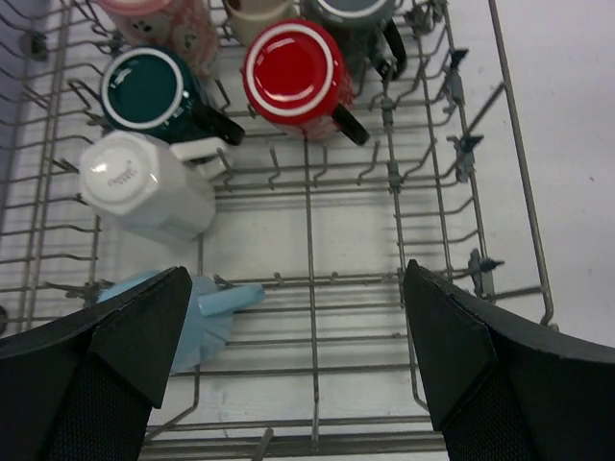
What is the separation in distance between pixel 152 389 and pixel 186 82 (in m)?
0.27

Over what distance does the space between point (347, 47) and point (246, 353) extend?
0.31 meters

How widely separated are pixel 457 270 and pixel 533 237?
124 millimetres

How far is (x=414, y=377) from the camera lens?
14.03 inches

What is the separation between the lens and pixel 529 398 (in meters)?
0.06

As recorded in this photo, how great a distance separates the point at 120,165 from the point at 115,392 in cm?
21.1

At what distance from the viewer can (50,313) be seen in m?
0.39

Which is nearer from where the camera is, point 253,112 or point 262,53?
point 262,53

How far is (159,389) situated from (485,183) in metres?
0.39

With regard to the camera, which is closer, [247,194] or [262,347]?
[262,347]

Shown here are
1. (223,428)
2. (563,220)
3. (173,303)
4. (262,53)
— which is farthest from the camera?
(563,220)

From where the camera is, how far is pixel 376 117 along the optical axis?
43.0 cm

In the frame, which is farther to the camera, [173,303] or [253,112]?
[253,112]

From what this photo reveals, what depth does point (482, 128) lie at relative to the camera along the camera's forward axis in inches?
16.96

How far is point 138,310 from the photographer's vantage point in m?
0.11

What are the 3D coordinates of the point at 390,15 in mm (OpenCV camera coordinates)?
(69, -196, 334)

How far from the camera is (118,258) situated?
0.40 meters

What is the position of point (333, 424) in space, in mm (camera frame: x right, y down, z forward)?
(19, 181, 353)

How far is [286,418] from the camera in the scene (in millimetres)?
356

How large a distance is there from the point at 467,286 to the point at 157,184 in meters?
0.31

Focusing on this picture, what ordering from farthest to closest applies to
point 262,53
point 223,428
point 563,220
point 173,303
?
point 563,220, point 223,428, point 262,53, point 173,303

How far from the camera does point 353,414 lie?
13.99 inches

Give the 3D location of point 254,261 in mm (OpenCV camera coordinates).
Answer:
(-63, 30, 398)
